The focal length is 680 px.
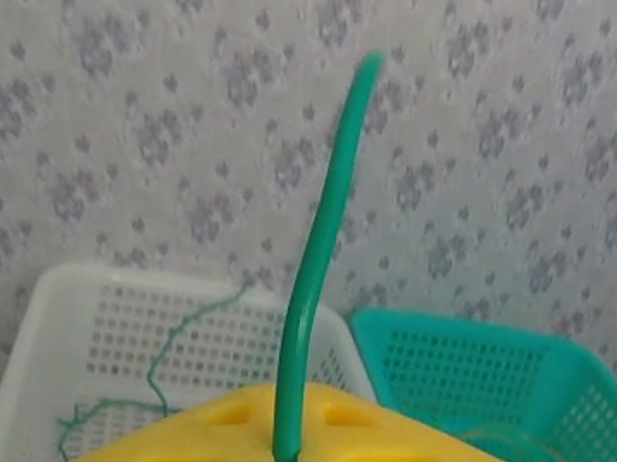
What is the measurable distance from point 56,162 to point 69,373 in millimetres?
177

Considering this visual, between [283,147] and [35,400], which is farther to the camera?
[283,147]

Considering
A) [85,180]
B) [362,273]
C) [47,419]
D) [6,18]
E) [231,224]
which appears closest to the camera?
[6,18]

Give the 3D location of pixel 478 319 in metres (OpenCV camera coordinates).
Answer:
(0.173, 0.089, 0.710)

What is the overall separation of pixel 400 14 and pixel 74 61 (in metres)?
0.258

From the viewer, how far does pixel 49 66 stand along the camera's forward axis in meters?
0.494

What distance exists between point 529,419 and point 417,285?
0.186m

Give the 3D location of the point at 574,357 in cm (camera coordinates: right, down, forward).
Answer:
(26.3, 12.4, 69.4)

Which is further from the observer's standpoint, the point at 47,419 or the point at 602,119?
the point at 602,119

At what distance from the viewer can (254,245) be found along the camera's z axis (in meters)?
0.610

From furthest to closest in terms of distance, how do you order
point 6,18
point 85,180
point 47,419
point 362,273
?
1. point 362,273
2. point 85,180
3. point 47,419
4. point 6,18

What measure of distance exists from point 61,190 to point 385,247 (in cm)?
29.4

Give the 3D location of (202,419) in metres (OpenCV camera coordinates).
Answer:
(-0.013, 0.022, 0.081)

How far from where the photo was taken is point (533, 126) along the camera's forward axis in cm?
60.9

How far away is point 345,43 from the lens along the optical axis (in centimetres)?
53.4

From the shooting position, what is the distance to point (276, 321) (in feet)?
2.024

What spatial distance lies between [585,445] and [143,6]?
555 mm

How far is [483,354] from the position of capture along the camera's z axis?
681 millimetres

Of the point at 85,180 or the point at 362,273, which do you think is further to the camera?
the point at 362,273

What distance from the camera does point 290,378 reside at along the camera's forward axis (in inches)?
3.22

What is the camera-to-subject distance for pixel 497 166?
2.041ft

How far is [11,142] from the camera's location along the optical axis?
1.695ft

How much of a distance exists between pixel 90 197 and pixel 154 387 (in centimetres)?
17.8
